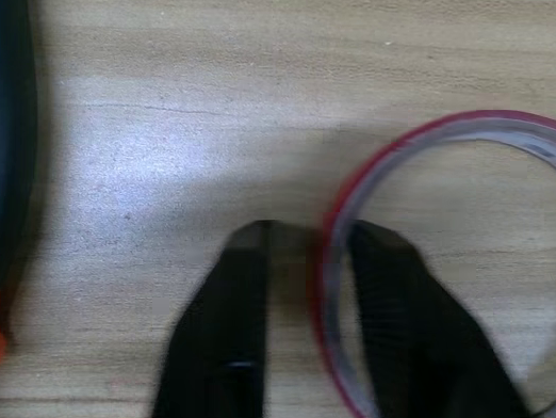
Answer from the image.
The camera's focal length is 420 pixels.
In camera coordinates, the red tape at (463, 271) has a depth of 115 mm.
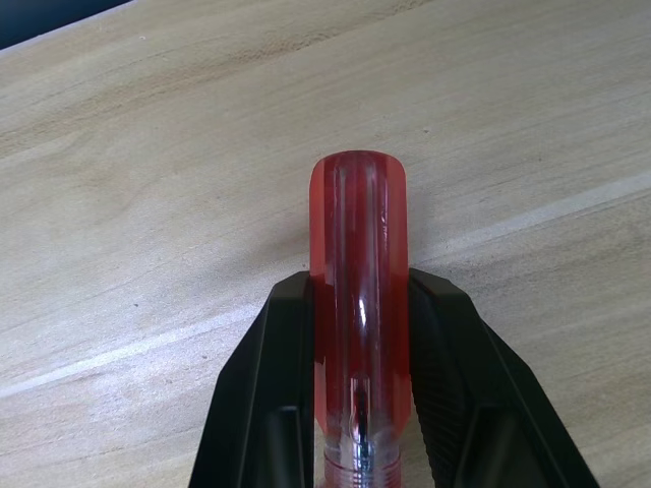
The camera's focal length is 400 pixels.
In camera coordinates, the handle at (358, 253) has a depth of 87 mm.
